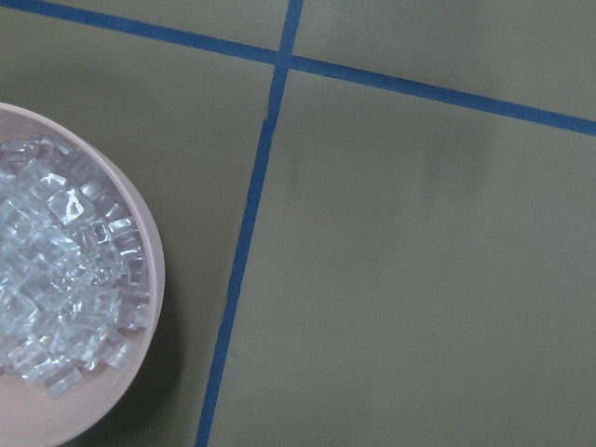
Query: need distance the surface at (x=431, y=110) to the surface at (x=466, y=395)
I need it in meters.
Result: Somewhere around 0.220 meters.
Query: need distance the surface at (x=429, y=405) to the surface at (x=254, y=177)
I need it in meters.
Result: Somewhere around 0.223 meters.
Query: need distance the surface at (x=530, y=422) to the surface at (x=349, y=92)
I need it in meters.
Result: Somewhere around 0.290 meters.
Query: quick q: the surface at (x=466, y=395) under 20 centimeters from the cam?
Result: No
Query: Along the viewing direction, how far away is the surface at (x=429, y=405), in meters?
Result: Around 0.336 meters.
